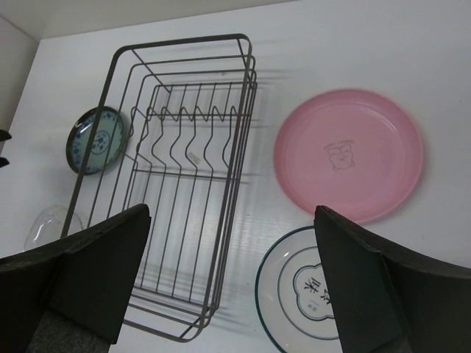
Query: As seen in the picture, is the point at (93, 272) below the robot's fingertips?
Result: Yes.
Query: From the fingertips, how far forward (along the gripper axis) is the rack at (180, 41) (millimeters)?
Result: Approx. 357 mm.
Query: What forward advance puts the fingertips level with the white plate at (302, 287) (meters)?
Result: 0.054 m.
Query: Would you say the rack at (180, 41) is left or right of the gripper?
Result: Looks like left.
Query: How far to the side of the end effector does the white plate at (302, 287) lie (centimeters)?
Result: 8.9 cm right, roughly.
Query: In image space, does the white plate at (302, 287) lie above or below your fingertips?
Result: In the 2D image, the white plate at (302, 287) is below the fingertips.
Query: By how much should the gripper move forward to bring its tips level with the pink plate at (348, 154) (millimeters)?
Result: Still 212 mm.
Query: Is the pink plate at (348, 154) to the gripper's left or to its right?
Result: Confirmed: right.
